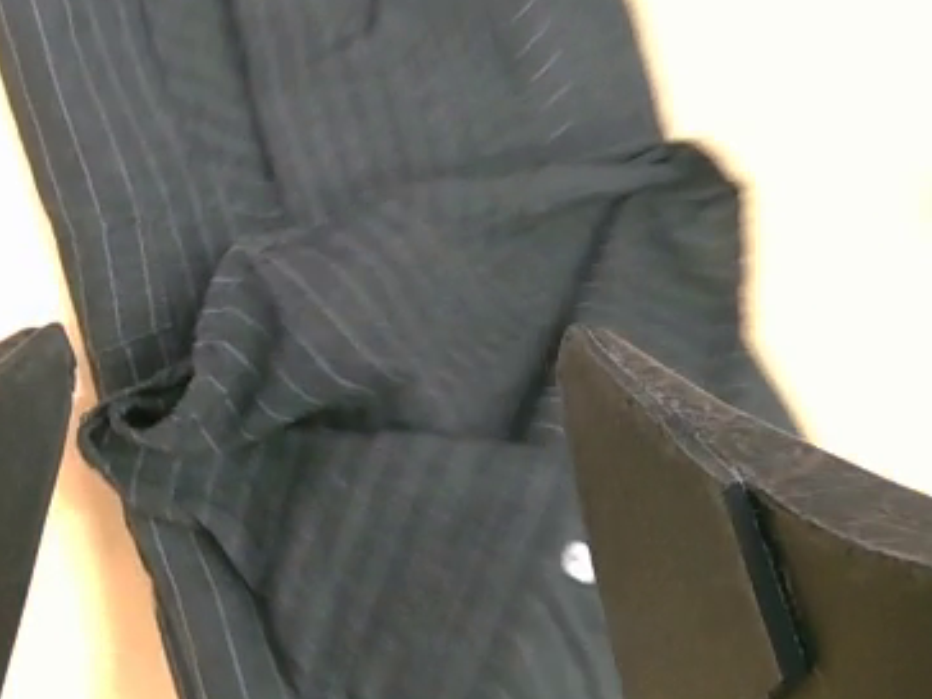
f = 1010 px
- Does the black pinstriped shirt at (308, 24) need to be pushed right or left to be horizontally centred in the photo?
- Right
- Horizontally in the photo, is the path from the white button at (569, 562) to the black pinstriped shirt at (308, 24) to the right or to the left?
- Left
- Down or up: in the picture, where is the black pinstriped shirt at (308, 24) compared with the white button at (569, 562)?
- Up
